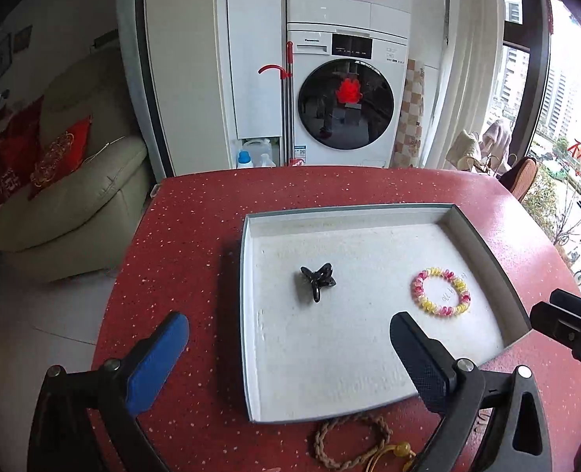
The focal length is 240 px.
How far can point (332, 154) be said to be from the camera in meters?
1.262

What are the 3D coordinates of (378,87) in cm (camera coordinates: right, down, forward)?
(44.2, -75.1, 99.4)

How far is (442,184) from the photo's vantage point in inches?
15.75

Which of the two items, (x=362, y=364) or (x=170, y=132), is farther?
(x=170, y=132)

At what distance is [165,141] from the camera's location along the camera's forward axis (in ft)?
2.781

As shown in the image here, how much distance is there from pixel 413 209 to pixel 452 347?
18.3cm

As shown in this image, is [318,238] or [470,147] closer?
[318,238]

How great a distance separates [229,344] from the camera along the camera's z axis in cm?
20.1

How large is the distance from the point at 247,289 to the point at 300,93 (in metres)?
1.083

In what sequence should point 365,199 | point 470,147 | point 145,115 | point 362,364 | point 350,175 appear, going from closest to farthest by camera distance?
1. point 362,364
2. point 365,199
3. point 350,175
4. point 470,147
5. point 145,115

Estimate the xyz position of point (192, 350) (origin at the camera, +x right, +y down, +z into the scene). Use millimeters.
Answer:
(-91, 106, 194)

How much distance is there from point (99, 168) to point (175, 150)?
34.4 cm

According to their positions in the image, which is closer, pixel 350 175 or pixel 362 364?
pixel 362 364

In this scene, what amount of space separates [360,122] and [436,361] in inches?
50.49

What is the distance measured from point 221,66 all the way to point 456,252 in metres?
0.940

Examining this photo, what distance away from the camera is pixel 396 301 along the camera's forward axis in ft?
0.736

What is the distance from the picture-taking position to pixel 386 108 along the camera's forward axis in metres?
1.074

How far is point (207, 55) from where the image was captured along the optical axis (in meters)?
0.631

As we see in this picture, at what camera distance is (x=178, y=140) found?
0.855m

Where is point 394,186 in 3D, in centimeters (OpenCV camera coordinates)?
(18.0, -8.7, 38.6)

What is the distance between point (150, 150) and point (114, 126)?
323 millimetres

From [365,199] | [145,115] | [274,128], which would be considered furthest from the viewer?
[274,128]

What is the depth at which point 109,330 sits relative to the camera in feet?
0.653
